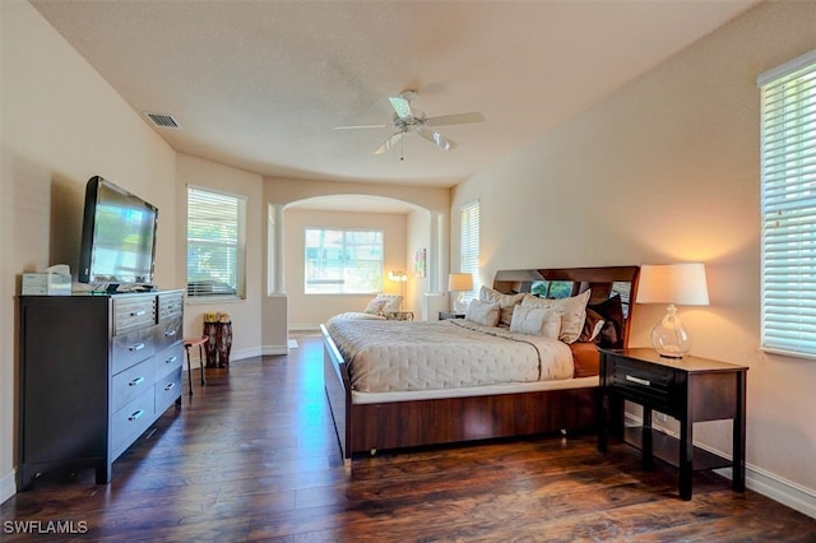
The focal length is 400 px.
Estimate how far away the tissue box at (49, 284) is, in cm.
227.1
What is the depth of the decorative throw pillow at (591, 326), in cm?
329.7
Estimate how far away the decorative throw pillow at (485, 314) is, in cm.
425.4
